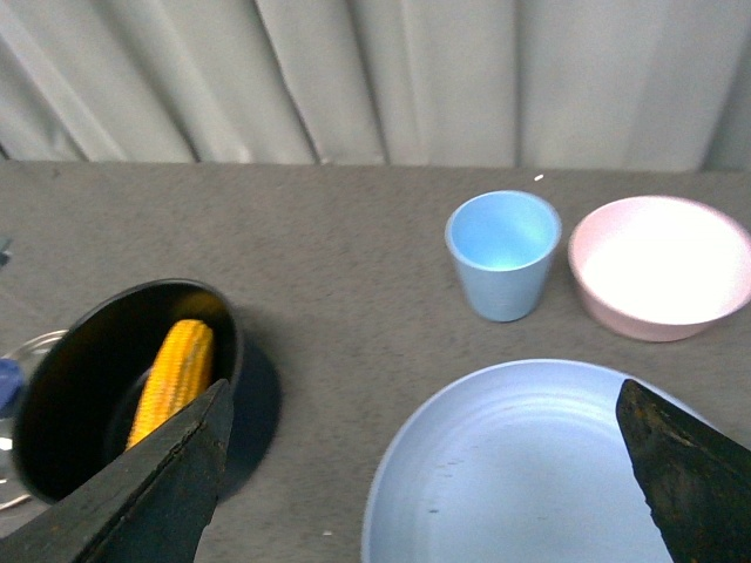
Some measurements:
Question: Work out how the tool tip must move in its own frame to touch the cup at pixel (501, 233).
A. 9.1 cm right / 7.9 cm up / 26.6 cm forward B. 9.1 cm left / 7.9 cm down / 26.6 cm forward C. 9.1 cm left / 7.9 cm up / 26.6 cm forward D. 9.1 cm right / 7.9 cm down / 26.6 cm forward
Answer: D

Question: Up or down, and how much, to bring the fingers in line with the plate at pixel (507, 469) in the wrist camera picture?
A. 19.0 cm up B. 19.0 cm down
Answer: B

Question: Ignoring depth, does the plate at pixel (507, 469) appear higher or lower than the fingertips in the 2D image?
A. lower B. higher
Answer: A

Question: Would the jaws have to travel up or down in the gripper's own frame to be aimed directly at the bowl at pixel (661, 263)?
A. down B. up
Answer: A

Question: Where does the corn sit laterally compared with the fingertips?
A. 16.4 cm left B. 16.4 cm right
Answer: A

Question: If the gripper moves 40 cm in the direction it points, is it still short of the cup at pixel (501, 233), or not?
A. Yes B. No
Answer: B

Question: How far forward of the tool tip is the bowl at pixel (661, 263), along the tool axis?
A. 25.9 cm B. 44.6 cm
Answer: A

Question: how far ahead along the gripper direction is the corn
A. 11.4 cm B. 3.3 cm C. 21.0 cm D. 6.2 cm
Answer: C

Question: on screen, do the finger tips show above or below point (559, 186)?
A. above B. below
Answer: B

